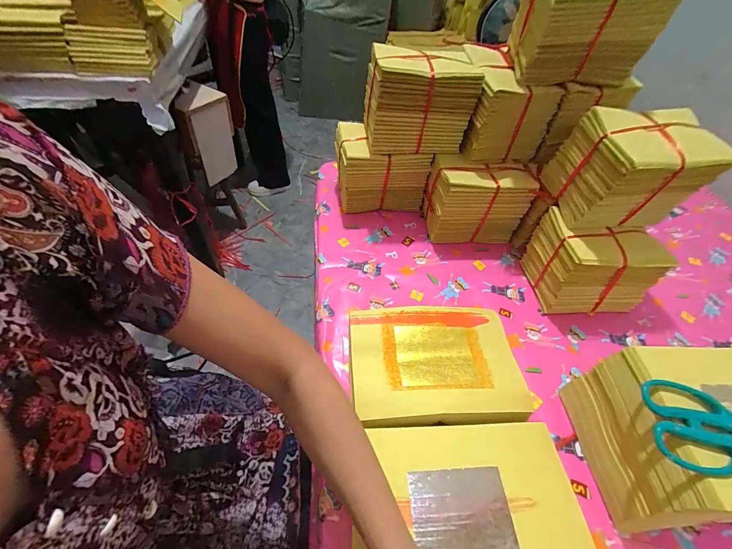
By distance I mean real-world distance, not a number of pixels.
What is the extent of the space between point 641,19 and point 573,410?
1.704 ft

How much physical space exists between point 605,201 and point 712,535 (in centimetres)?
41.8

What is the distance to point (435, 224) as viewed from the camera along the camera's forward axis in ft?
1.991

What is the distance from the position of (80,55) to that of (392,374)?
1.012 metres

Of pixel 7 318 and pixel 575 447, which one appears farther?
pixel 575 447

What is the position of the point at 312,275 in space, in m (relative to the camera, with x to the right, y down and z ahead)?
(-0.242, 0.005, 1.476)

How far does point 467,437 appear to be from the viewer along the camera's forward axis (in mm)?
395

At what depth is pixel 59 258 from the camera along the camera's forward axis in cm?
17.4

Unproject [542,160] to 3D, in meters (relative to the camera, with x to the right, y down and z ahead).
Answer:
(0.320, -0.206, 0.594)

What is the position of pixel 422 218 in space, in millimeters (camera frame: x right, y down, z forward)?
(116, -115, 670)

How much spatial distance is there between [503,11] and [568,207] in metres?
0.869

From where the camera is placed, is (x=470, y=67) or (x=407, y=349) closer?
(x=407, y=349)

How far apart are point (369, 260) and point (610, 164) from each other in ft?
1.240

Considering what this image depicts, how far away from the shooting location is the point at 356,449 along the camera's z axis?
28.9cm

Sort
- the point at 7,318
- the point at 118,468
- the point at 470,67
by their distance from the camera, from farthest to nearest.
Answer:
the point at 470,67, the point at 118,468, the point at 7,318

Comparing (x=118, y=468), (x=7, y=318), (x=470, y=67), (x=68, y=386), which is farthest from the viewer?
(x=470, y=67)

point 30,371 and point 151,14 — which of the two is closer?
point 30,371

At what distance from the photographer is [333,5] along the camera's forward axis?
6.804ft

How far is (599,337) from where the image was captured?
538 mm

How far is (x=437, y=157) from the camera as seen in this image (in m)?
0.603

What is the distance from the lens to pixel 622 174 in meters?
0.419

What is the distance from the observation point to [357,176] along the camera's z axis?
0.601 metres

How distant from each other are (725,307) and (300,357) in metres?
0.778
